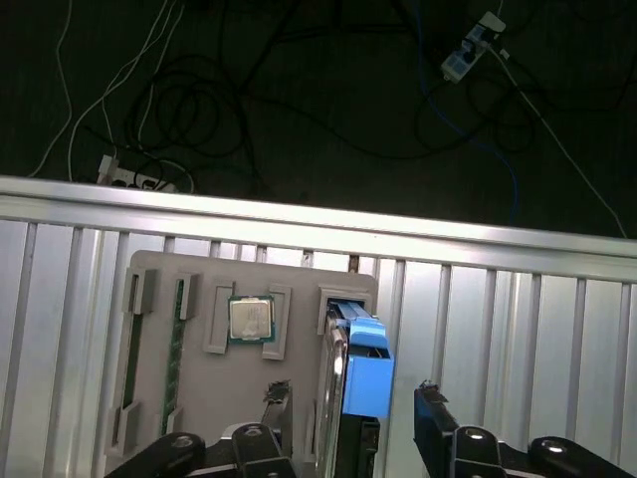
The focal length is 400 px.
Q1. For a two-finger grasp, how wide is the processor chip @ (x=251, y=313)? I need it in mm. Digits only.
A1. 35

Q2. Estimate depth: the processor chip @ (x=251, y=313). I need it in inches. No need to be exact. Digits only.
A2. 12

